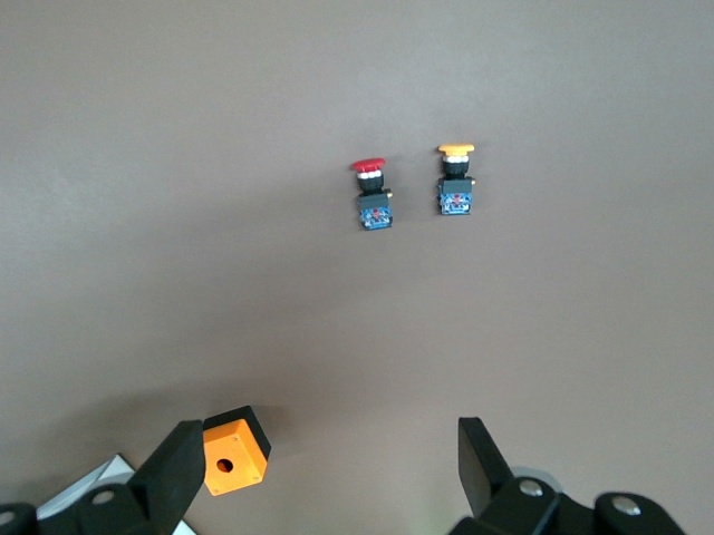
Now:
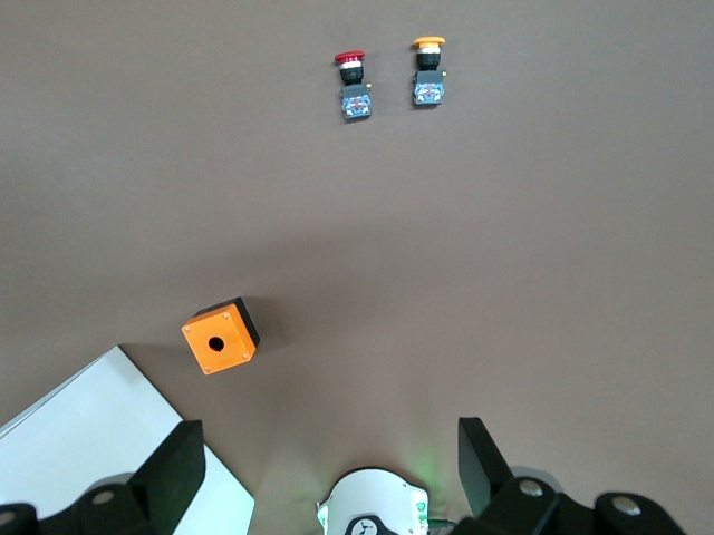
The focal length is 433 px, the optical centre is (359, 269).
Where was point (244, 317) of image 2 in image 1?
[254, 428]
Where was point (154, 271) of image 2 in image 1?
[156, 379]
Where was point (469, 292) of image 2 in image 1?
[495, 399]
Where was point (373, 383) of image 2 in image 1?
[391, 490]
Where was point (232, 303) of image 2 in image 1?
[241, 417]
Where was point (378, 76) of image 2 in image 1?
[400, 180]
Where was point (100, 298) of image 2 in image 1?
[98, 406]
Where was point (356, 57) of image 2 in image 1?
[376, 167]
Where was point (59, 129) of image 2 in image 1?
[50, 236]
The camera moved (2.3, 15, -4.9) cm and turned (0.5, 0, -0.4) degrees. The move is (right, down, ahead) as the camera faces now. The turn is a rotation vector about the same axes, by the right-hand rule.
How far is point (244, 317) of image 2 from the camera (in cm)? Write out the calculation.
Same point in image 1: (254, 428)
Lens distortion: small
With the camera's turn undone = (254, 428) rotated by (-0.5, 0, 0.4) degrees = (253, 432)
Shift in y = 432 − 317 = 115 px
Pixels from centre = 432 − 269 = 163 px
Depth = (focal length × move down − pixels from centre × move ahead) / shift = (433 × 15 − 163 × (-4.9)) / 115 = (6495 − (-798.7)) / 115 = 7293.7 / 115 = 63.4 cm
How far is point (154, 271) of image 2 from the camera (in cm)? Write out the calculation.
Same point in image 1: (156, 379)
Lens distortion: small
With the camera's turn undone = (156, 379) rotated by (-0.5, 0, 0.4) degrees = (155, 382)
Shift in y = 382 − 271 = 111 px
Pixels from centre = 382 − 269 = 113 px
Depth = (focal length × move down − pixels from centre × move ahead) / shift = (433 × 15 − 113 × (-4.9)) / 111 = (6495 − (-553.7)) / 111 = 7048.7 / 111 = 63.5 cm
